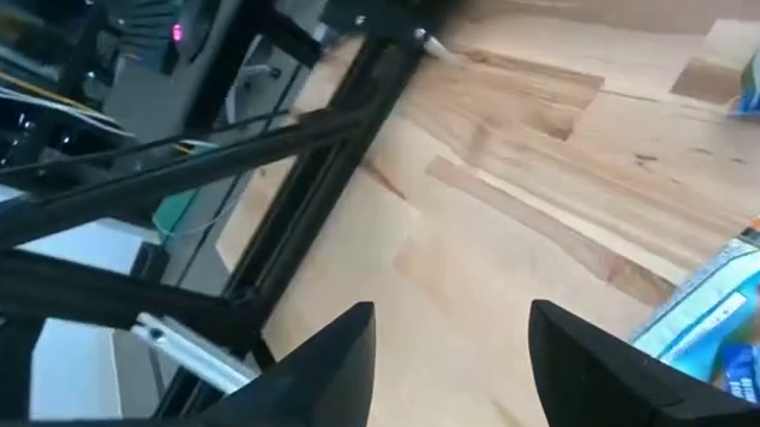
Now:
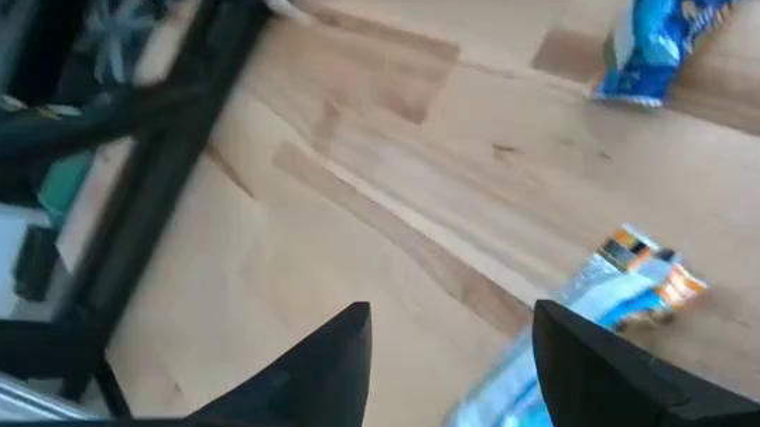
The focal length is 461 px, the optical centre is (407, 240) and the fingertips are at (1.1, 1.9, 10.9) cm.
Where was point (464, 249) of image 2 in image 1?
[609, 239]
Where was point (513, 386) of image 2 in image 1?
[666, 335]
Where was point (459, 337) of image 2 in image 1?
[605, 309]
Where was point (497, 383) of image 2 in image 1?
[650, 336]
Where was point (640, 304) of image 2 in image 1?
out of view
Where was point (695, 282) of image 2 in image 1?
out of view
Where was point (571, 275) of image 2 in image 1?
[712, 254]
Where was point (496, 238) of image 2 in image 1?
[640, 229]
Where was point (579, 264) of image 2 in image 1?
[719, 247]
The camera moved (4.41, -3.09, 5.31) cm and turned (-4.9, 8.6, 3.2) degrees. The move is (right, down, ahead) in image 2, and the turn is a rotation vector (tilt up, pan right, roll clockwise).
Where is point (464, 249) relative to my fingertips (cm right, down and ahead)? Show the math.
In image 1: (609, 239)
Lens distortion: small
With the camera's turn undone = (609, 239) rotated by (4.9, -8.6, -3.2) degrees = (530, 192)
Parallax in x = 530 − 464 = 66 px
Pixels from centre = 530 − 407 = 123 px
Depth = (focal length × move right − pixels from centre × move ahead) ÷ parallax = (461 × 4.41 − 123 × 5.31) ÷ 66 = (2033.01 − 653.13) ÷ 66 = 1379.88 ÷ 66 = 20.9 cm
Right of the camera = (x − centre x) × depth ÷ focal length = (464 − 407) × 20.9 ÷ 461 = 2.6 cm
Down from the camera = (y − centre y) × depth ÷ focal length = (249 − 240) × 20.9 ÷ 461 = 0.4 cm
From the fingertips = (right, down, depth) − fingertips = (2.6, 0.4, 20.9) − (1.1, 1.9, 10.9) = (1.5, -1.5, 10.0) cm
Between the fingers? no
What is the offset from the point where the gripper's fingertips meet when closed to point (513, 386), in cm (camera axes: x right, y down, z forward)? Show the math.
In image 1: (666, 335)
Lens distortion: small
With the camera's turn undone = (666, 335) rotated by (4.9, -8.6, -3.2) degrees = (582, 278)
Parallax in y = 278 − 386 = -108 px
Pixels from centre = 278 − 240 = 38 px
Depth = (focal length × move down − pixels from centre × move ahead) ÷ parallax = (461 × (-3.09) − 38 × 5.31) ÷ (-108) = (-1424.49 − 201.78) ÷ (-108) = -1626.27 ÷ (-108) = 15.1 cm
Right of the camera = (x − centre x) × depth ÷ focal length = (513 − 407) × 15.1 ÷ 461 = 3.5 cm
Down from the camera = (y − centre y) × depth ÷ focal length = (386 − 240) × 15.1 ÷ 461 = 4.8 cm
From the fingertips = (right, down, depth) − fingertips = (3.5, 4.8, 15.1) − (1.1, 1.9, 10.9) = (2.4, 2.9, 4.2) cm
Between the fingers? no
